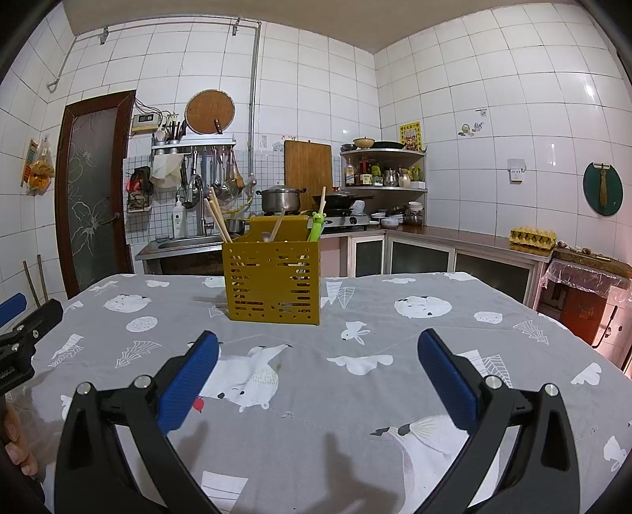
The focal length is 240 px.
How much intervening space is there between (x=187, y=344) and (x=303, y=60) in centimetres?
235.2

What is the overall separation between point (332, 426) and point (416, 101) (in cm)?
243.7

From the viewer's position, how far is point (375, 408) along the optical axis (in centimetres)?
19.6

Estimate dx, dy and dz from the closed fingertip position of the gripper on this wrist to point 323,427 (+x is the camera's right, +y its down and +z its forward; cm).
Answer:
(0.5, 11.1, 4.8)

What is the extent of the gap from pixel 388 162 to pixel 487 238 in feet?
3.759

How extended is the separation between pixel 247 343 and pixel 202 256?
97.2 cm

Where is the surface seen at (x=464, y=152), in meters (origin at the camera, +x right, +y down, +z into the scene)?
(1.154, -0.835, 1.519)

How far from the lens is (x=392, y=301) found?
1.465ft

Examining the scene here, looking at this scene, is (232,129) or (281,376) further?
(232,129)

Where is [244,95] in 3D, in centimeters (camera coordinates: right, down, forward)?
(-55.8, -125.6, 150.4)

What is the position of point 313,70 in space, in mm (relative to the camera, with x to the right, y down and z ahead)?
(-32, -1720, 1730)

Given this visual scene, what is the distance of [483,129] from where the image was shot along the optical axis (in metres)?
1.316

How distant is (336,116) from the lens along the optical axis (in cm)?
194.6

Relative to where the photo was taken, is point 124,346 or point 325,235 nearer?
point 124,346

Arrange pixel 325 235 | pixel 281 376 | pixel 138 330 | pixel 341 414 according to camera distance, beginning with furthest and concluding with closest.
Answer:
pixel 325 235, pixel 138 330, pixel 281 376, pixel 341 414

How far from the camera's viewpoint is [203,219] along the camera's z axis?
1.499 m

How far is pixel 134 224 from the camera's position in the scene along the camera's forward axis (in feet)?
4.306

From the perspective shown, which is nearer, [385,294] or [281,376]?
[281,376]

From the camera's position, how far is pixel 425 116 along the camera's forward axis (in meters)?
1.737

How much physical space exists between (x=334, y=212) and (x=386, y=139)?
1188 mm

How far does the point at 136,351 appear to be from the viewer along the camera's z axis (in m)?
0.259

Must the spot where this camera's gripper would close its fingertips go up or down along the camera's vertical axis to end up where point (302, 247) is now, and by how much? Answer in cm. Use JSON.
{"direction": "up", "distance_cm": 5.4}

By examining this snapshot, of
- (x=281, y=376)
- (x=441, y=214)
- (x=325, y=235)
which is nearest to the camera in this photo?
(x=281, y=376)

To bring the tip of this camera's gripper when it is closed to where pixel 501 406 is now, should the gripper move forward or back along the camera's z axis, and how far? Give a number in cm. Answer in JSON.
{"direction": "back", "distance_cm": 8.2}

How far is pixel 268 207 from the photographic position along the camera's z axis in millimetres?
1463

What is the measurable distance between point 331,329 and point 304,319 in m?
0.048

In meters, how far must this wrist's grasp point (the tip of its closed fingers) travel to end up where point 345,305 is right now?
0.313
